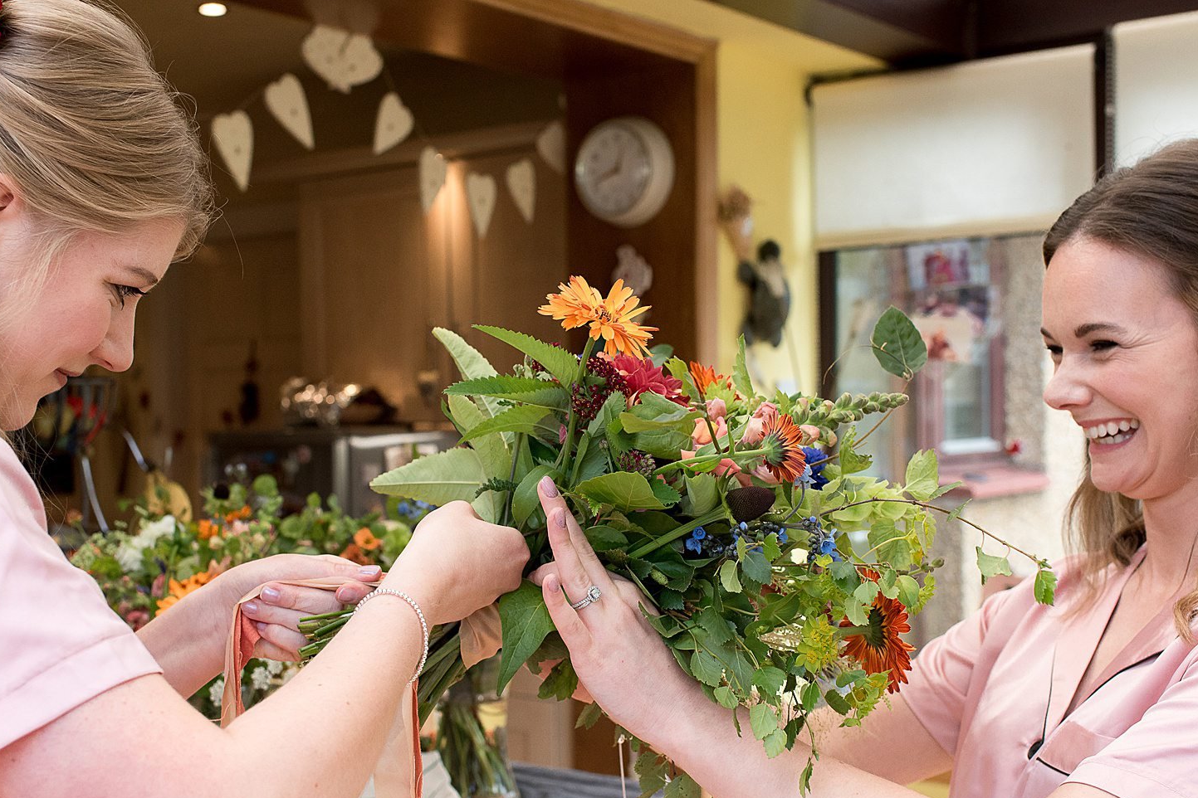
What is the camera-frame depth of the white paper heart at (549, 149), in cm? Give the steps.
Edges: (558, 120), (558, 172)
Physical span parallel to the image plane ≈ 16.9 cm
Apparent span = 172 - 120 = 52 px
Focal length ≈ 1350 px
Depth = focal length × physical span / apparent span = 1350 × 16.9 / 52 = 438.7 cm
